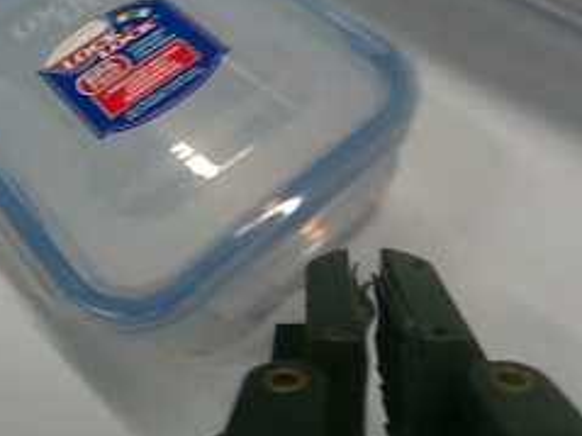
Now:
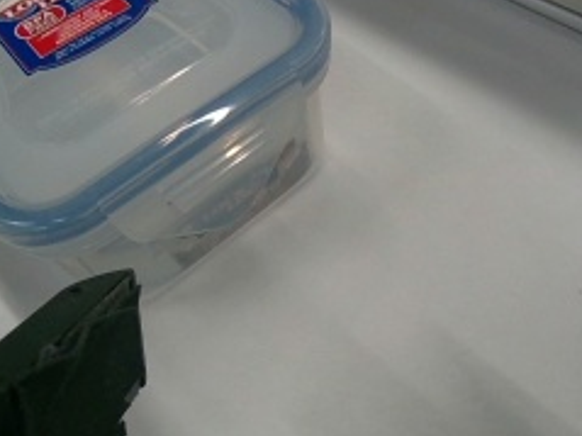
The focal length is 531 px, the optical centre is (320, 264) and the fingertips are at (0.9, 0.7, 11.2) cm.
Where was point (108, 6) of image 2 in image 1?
[176, 56]
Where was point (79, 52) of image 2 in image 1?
[152, 111]
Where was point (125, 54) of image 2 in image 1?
[204, 113]
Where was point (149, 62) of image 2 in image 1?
[232, 122]
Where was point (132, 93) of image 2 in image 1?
[219, 160]
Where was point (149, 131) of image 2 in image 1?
[243, 204]
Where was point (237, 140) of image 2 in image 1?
[329, 207]
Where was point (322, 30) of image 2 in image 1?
[413, 87]
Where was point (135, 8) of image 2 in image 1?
[206, 59]
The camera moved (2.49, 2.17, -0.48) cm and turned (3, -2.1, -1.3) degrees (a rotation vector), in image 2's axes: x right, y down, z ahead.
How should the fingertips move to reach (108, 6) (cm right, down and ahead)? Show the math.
Match in image 1: (176, 56)
Lens distortion: small
Corrected for the turn = (176, 56) rotated by (-3, 2.1, 1.3) degrees = (203, 86)
Shift in x = 203 − 108 = 95 px
Pixels from centre = 203 − 320 = -117 px
Depth = (focal length × move right − pixels from centre × move ahead) ÷ shift = (531 × 2.49 − (-117) × (-0.48)) ÷ 95 = (1322.19 − 56.16) ÷ 95 = 1266.03 ÷ 95 = 13.3 cm
Right of the camera = (x − centre x) × depth ÷ focal length = (108 − 320) × 13.3 ÷ 531 = -5.3 cm
Down from the camera = (y − centre y) × depth ÷ focal length = (6 − 264) × 13.3 ÷ 531 = -6.5 cm
From the fingertips = (right, down, depth) − fingertips = (-5.3, -6.5, 13.3) − (0.9, 0.7, 11.2) = (-6.2, -7.2, 2.1) cm
Would closing now pinch that exact spot? no
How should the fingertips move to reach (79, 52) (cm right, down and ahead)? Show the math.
Match in image 1: (152, 111)
Lens distortion: small
Corrected for the turn = (152, 111) rotated by (-3, 2.1, 1.3) degrees = (178, 139)
Shift in x = 178 − 79 = 99 px
Pixels from centre = 178 − 320 = -142 px
Depth = (focal length × move right − pixels from centre × move ahead) ÷ shift = (531 × 2.49 − (-142) × (-0.48)) ÷ 99 = (1322.19 − 68.16) ÷ 99 = 1254.03 ÷ 99 = 12.7 cm
Right of the camera = (x − centre x) × depth ÷ focal length = (79 − 320) × 12.7 ÷ 531 = -5.8 cm
Down from the camera = (y − centre y) × depth ÷ focal length = (52 − 264) × 12.7 ÷ 531 = -5.1 cm
From the fingertips = (right, down, depth) − fingertips = (-5.8, -5.1, 12.7) − (0.9, 0.7, 11.2) = (-6.7, -5.8, 1.5) cm
Would closing now pinch that exact spot? no
